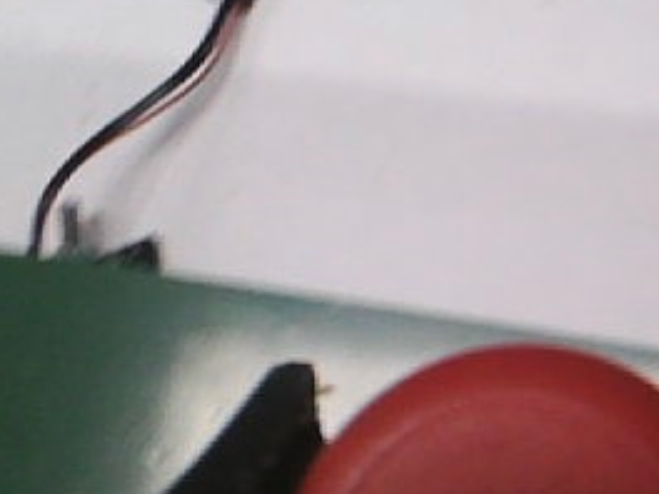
The point at (485, 175) or the point at (200, 402), farther from camera?
=> the point at (485, 175)
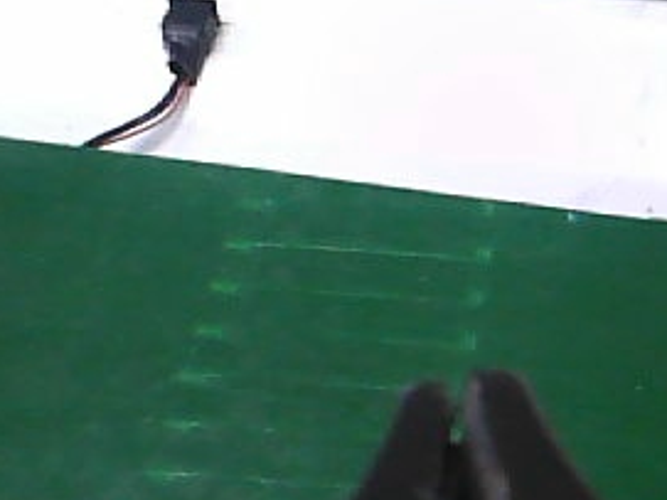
The point at (665, 498) or the point at (367, 235), farther from camera?
=> the point at (367, 235)
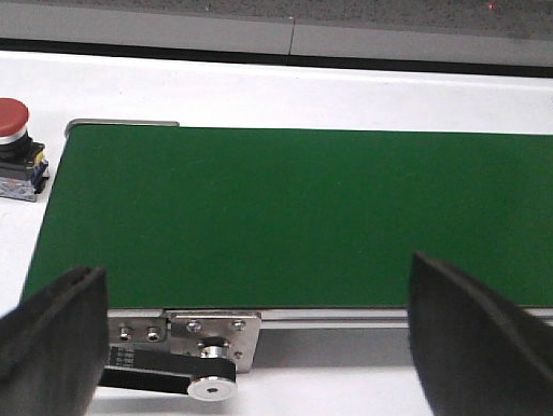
The point at (272, 125) or the green conveyor belt at (321, 221), farther from camera?
=> the point at (272, 125)
